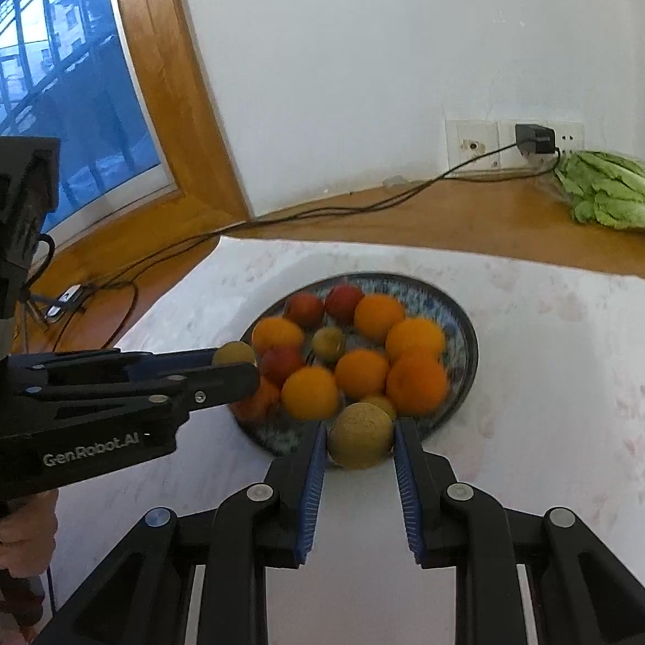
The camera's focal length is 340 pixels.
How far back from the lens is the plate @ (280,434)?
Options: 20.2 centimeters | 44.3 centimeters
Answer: 20.2 centimeters
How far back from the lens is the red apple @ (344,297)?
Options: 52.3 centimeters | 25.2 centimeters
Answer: 25.2 centimeters
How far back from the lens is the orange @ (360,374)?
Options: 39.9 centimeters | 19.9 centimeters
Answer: 19.9 centimeters
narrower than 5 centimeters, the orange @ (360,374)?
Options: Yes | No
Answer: Yes
